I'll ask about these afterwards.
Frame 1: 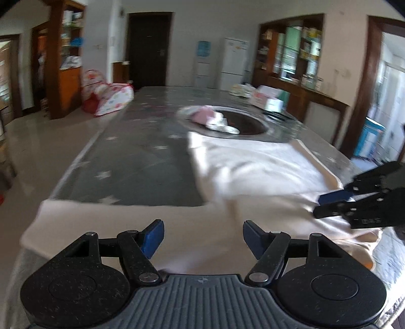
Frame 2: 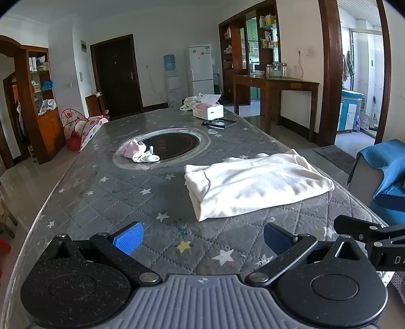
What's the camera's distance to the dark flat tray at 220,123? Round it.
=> 0.7 metres.
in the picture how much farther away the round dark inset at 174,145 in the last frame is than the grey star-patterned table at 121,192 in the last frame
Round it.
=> 0.2 metres.
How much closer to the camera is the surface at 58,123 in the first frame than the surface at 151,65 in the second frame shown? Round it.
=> 1.5 metres.
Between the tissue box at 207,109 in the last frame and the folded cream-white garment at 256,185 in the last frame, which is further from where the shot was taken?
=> The tissue box.
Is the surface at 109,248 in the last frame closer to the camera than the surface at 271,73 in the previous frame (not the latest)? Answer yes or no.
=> Yes.
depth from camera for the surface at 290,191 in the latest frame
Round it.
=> 0.3 metres.
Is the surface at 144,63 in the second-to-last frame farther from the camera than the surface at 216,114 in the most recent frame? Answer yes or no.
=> Yes.
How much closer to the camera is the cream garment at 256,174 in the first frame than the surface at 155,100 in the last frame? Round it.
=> 3.9 metres.
